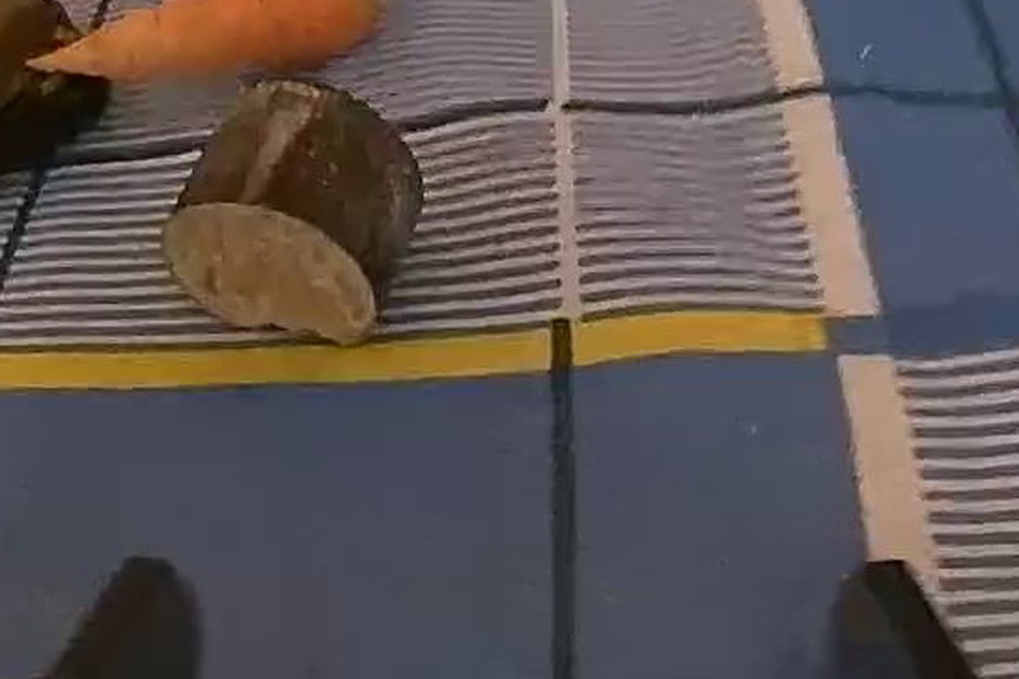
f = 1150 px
The real-world width of the dark cylindrical chunk at (292, 221) is close to 3.1 centimeters.
From the lens, the dark cylindrical chunk at (292, 221) is about 14.7 centimeters away.
